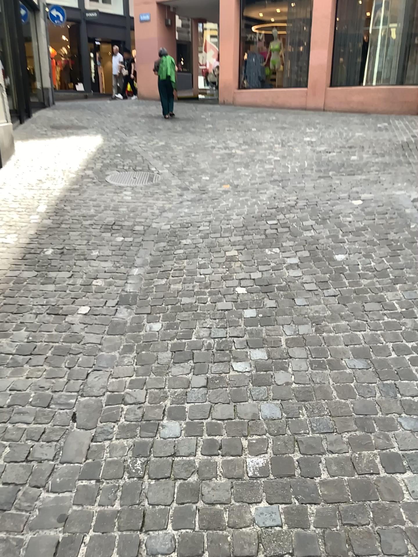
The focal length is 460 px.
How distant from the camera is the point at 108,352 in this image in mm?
2529

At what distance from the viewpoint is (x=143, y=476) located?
5.82 feet

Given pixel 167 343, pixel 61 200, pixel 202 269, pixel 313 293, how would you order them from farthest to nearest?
pixel 61 200, pixel 202 269, pixel 313 293, pixel 167 343

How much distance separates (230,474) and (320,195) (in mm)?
3390

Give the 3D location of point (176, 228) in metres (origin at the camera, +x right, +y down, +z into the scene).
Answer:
(-0.29, -0.40, 4.19)

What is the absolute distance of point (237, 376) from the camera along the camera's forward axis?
89.8 inches

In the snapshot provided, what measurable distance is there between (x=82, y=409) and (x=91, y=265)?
1.60 m

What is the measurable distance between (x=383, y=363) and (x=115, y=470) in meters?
1.36

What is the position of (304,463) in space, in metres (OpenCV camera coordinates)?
(0.37, 0.74, 1.78)

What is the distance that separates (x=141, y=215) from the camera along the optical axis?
452 cm

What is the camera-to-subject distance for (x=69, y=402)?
2170 millimetres

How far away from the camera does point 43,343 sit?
2600 millimetres

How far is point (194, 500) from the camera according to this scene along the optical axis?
167 cm

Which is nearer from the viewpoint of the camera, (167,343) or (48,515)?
(48,515)

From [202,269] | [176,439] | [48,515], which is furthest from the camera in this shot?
[202,269]

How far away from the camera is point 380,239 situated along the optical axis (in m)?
3.63

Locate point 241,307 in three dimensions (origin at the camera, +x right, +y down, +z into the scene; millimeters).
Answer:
(210, 215, 2895)

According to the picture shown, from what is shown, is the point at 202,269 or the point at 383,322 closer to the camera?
the point at 383,322

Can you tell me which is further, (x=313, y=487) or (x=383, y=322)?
(x=383, y=322)

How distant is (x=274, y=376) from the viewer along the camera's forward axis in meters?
2.26

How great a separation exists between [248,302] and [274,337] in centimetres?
43

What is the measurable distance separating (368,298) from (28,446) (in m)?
2.05

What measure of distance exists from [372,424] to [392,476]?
0.85ft
